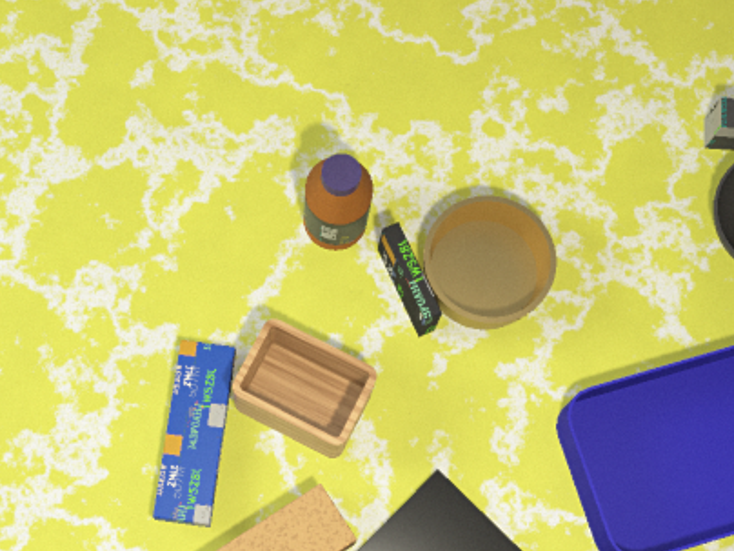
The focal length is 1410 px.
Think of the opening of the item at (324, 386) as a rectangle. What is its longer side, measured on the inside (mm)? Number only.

84

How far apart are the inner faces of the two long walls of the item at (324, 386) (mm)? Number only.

56

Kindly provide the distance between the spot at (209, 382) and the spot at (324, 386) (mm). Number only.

92

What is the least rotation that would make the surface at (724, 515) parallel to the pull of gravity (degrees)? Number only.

90

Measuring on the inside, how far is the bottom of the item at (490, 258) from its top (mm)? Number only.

36

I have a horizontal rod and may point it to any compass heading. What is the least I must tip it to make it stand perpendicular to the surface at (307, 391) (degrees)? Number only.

90

